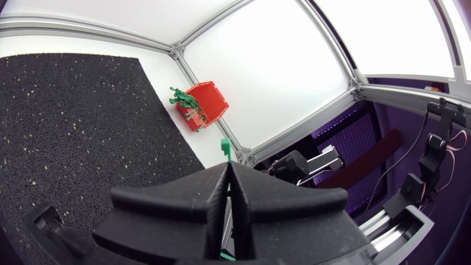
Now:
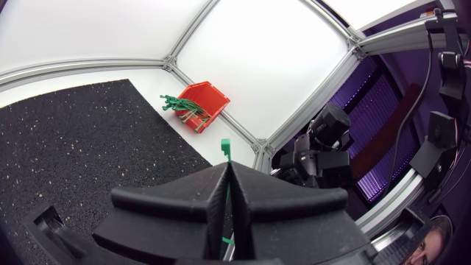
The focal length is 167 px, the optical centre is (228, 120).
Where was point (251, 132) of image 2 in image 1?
[238, 140]
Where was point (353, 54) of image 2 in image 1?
[352, 94]
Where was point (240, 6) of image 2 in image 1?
[262, 18]
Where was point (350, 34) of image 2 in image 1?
[355, 76]
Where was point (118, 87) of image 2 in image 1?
[127, 66]
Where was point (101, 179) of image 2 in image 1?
[104, 169]
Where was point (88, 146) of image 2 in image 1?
[92, 128]
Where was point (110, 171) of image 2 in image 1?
[114, 161]
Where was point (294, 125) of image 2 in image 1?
[281, 143]
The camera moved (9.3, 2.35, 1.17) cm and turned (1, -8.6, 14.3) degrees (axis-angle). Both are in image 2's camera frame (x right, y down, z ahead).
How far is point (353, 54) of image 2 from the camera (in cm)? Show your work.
Same point in image 1: (352, 94)
Lens distortion: too large to triangulate
Depth ≈ 59.2 cm
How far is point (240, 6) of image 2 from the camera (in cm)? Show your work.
Same point in image 1: (262, 18)
Lens distortion: too large to triangulate
Depth ≈ 71.4 cm
